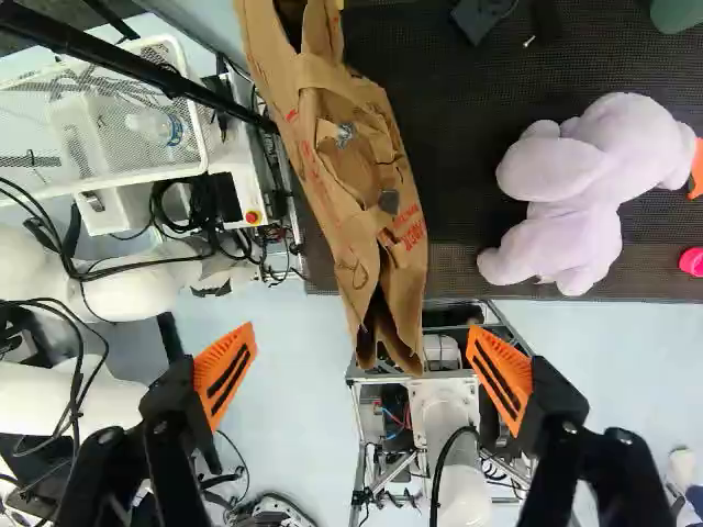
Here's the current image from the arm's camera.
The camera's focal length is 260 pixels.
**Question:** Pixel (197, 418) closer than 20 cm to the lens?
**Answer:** yes

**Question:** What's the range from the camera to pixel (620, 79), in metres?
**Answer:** About 0.391 m.

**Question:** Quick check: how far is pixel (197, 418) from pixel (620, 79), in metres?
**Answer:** Straight line: 0.670 m.

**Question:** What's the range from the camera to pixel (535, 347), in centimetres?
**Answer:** 119.7 cm or so.

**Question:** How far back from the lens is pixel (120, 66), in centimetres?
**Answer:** That's 27.5 cm.

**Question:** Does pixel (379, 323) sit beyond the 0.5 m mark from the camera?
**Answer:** no

